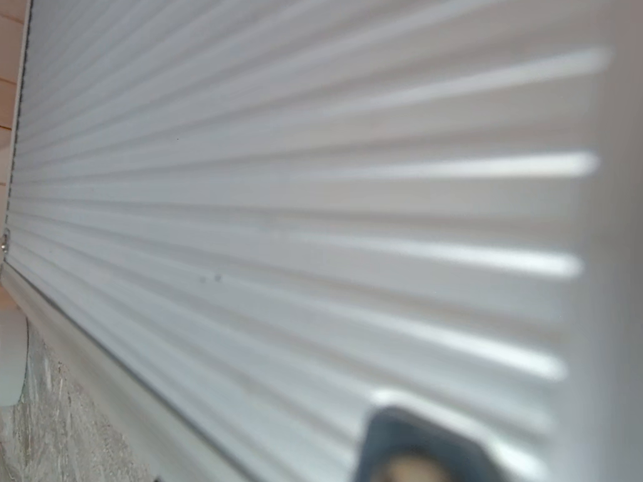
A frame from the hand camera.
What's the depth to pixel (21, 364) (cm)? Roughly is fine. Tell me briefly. In this image, the depth of pixel (21, 364) is roughly 37cm.
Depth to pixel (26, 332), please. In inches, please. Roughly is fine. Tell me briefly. The distance from the camera to pixel (26, 332) is 15in.
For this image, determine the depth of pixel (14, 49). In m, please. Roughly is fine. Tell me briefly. Pixel (14, 49) appears at a camera distance of 0.47m.
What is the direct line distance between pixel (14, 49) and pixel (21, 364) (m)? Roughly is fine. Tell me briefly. Measured point to point, pixel (14, 49) and pixel (21, 364) are 0.35m apart.
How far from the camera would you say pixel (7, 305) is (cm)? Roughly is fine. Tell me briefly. Looking through the camera, pixel (7, 305) is about 49cm away.
